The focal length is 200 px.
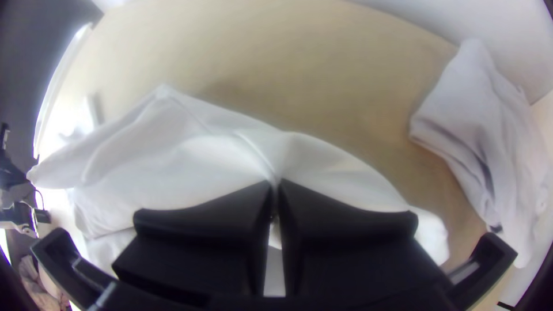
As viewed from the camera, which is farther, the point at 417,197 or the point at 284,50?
the point at 284,50

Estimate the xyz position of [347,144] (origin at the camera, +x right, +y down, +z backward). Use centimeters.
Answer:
(5.9, 1.0, -15.9)

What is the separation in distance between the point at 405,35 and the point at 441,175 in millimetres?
168

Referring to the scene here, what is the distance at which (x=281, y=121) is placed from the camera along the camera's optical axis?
0.174 m

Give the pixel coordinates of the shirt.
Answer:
(173, 167)

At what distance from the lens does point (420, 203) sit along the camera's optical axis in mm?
135

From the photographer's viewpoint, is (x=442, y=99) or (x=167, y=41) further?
(x=167, y=41)

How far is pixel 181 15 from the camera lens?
25.7 cm

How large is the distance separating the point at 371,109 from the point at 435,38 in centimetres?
16.4

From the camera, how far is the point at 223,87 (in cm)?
19.7

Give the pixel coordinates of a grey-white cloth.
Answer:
[489,132]

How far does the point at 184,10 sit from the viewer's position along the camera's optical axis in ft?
0.858

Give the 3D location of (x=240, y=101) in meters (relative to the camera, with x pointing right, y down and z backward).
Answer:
(-0.035, -0.030, -0.189)

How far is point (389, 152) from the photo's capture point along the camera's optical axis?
0.153 metres

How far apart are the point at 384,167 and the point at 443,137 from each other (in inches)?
2.43

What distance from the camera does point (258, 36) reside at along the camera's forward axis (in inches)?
8.33

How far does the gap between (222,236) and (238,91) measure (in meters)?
0.168

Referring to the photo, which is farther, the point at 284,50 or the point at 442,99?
the point at 284,50

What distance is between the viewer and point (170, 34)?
24.6 centimetres
